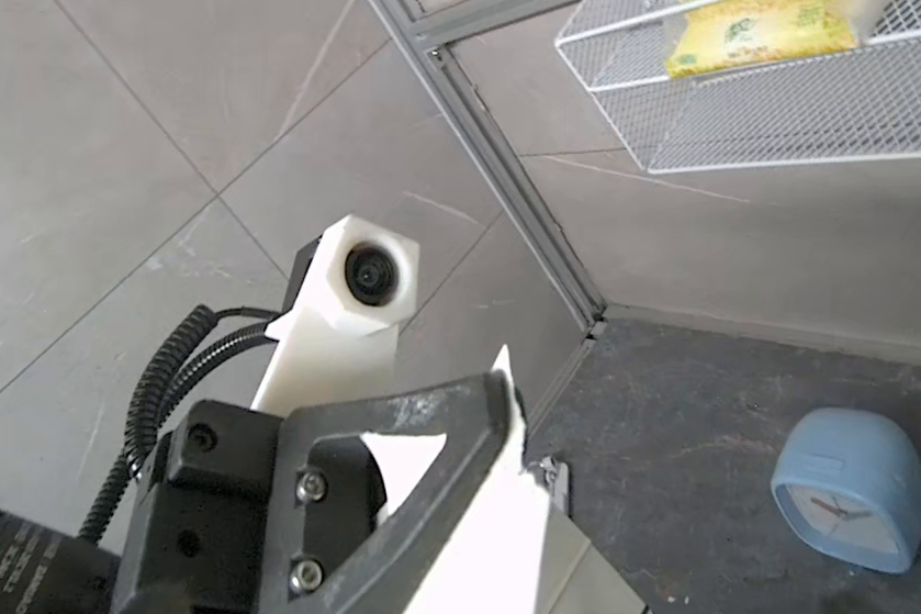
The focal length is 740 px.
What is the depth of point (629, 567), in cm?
67.1
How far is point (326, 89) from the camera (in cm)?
81.7
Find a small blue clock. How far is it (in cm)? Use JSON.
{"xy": [852, 488], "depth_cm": 50.7}
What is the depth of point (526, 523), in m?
0.137
